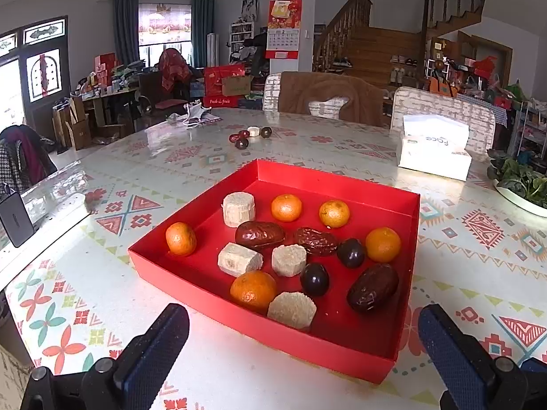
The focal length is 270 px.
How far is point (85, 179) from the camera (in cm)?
41.8
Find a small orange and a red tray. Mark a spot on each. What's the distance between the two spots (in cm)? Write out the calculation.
Small orange: pixel (382, 244), depth ~ 25.0 cm
Red tray: pixel (365, 357), depth ~ 14.5 cm
Difference across the image ~ 7.2 cm
Depth difference = 25.0 - 14.5 = 10.5 cm
Total distance = sqrt(difference across the image**2 + depth difference**2) = sqrt(7.2**2 + 10.5**2) = 12.7 cm
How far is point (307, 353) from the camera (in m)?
0.17
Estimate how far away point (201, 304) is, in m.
0.19
